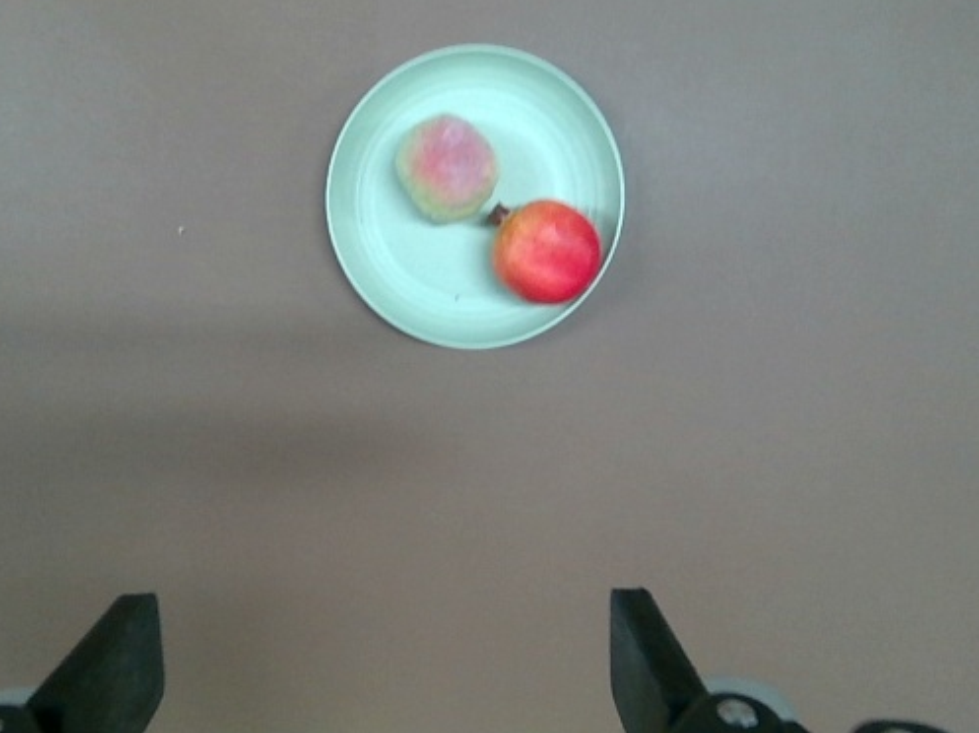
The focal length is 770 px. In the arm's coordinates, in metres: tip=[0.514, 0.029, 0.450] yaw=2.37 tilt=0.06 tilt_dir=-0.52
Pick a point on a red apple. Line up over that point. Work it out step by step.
Red apple: at (546, 247)
Where the gripper would land: (447, 331)
Gap right in the picture ≈ 0.072 m
Gap up in the picture ≈ 0.066 m
Picture right, in the arm's axes = (cos(yaw), sin(yaw)) = (cos(2.37), sin(2.37)) = (-0.717, 0.697)
Picture up, in the arm's axes = (-sin(yaw), cos(yaw)) = (-0.697, -0.717)
Move = gap right × picture right + gap up × picture up = 0.072 × (-0.717, 0.697) + 0.066 × (-0.697, -0.717) = (-0.098, 0.003) m
Goal = tip + move = (0.514, 0.029) + (-0.098, 0.003) = (0.416, 0.032) m
Length of the move = √((-0.098)² + 0.003²) = 0.098 m
Lined up before the move (within 0.02 m)? 0.098 ≥ 0.02, so no
